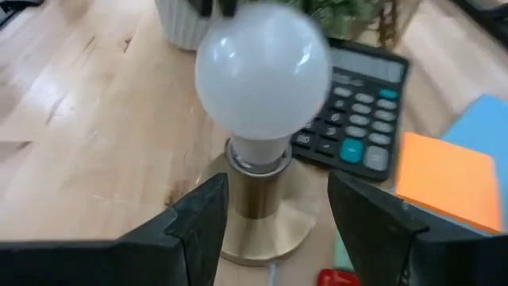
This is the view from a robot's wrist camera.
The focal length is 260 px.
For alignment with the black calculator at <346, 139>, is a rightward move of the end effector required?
yep
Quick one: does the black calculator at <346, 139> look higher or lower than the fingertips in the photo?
In the photo, the black calculator at <346, 139> appears higher than the fingertips.
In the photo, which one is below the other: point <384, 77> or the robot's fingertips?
In the photo, the robot's fingertips are below point <384, 77>.
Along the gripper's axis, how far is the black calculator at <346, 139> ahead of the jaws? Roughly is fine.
Around 5 in forward.
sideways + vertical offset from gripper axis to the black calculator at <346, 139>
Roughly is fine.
Move the gripper 3 in right and 1 in down.
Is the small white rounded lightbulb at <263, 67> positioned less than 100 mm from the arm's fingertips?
yep
